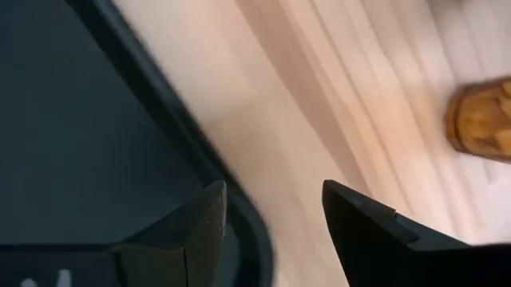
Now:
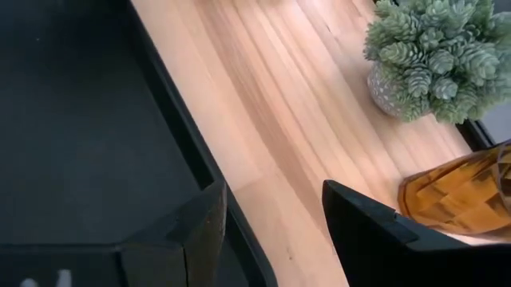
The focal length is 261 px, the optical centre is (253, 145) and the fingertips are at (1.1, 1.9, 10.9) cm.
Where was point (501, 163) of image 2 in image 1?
out of view
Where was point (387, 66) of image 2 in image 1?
out of view
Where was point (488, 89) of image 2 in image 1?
out of view
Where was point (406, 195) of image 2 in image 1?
[460, 113]
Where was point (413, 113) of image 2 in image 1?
out of view
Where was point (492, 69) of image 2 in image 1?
out of view
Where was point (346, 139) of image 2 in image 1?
[381, 20]
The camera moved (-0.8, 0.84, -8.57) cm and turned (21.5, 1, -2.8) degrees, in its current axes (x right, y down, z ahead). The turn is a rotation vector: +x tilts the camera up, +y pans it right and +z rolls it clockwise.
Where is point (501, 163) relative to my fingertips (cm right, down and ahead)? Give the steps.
In image 1: out of view, so can't triangulate
Depth by eye ≈ 21.2 cm
Right of the camera ≈ 20.4 cm
Down from the camera ≈ 1.4 cm
From the fingertips = (right, down, depth) − fingertips = (20.4, 1.4, 21.2) − (1.1, 1.9, 10.9) = (19.3, -0.5, 10.3) cm
Between the fingers? no
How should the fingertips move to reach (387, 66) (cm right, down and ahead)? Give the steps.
In image 1: out of view, so can't triangulate
Depth by eye ≈ 26.6 cm
Right of the camera ≈ 13.8 cm
Down from the camera ≈ -8.2 cm
From the fingertips = (right, down, depth) − fingertips = (13.8, -8.2, 26.6) − (1.1, 1.9, 10.9) = (12.7, -10.1, 15.7) cm
Between the fingers? no
